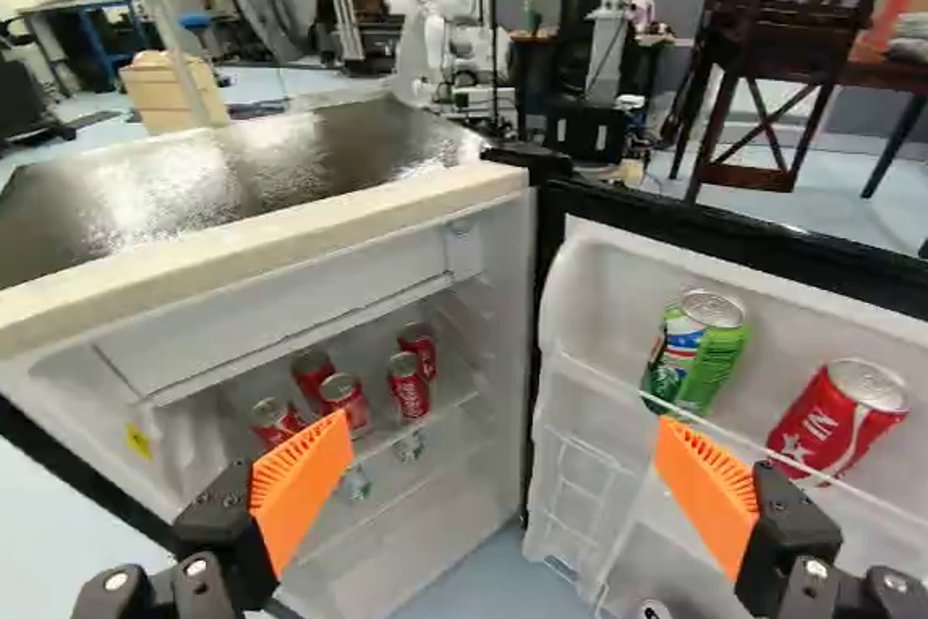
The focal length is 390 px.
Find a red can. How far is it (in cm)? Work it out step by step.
Position in the image: (841, 417)
Opposite edges: (805, 464), (881, 368)
Size in the image = √((881 - 805)² + (464 - 368)²) = 122 px
True size ≈ 9.0 cm
Distance from the camera = focal length × true size / size in the image = 390 × 9.0 / 122 = 28.8 cm
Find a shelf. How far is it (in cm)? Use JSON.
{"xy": [455, 404], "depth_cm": 65.9}
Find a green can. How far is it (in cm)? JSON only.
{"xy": [698, 352], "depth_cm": 30.4}
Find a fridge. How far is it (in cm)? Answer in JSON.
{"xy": [216, 179], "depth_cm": 35.9}
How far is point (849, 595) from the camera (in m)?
0.10
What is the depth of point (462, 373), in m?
0.72
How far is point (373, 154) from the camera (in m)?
0.41
